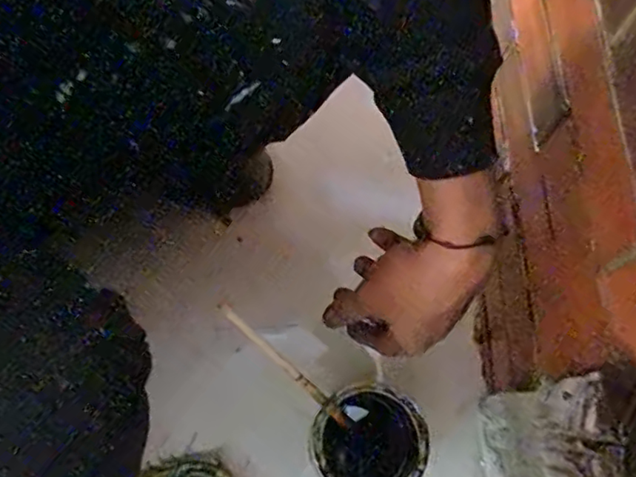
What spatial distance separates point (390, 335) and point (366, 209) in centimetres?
38.2

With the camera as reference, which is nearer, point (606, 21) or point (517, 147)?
point (606, 21)

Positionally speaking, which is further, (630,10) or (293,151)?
(293,151)

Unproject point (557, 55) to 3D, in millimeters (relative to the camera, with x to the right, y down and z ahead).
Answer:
(187, -143, 458)

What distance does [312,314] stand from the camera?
0.832 m

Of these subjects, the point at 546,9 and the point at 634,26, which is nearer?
the point at 634,26

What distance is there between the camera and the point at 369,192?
2.485 feet

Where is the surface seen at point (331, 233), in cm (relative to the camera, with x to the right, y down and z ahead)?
(1.8, -0.7, 80.0)

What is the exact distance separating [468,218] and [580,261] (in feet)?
0.469

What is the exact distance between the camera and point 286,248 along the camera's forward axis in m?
0.817

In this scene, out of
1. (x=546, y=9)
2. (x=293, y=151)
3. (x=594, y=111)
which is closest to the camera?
(x=594, y=111)

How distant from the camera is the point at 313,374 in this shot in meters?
0.818

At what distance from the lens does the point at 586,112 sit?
423 mm

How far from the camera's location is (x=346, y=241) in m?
0.798

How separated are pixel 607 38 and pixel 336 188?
422 millimetres

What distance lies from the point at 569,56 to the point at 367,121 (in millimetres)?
295

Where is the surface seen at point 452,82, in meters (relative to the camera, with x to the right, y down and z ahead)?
(0.086, -0.099, 0.372)

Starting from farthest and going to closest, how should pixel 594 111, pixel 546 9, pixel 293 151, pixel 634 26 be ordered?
pixel 293 151, pixel 546 9, pixel 594 111, pixel 634 26

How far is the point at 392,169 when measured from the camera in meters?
0.731

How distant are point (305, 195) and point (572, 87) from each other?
1.337ft

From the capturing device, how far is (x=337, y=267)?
0.814m

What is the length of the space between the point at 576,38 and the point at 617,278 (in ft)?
0.578

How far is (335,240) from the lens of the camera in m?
0.802
